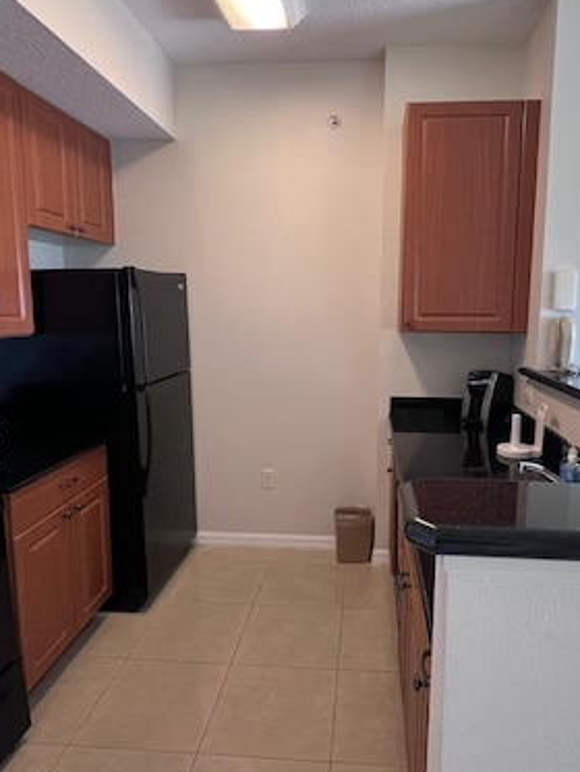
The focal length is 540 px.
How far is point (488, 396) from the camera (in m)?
2.613
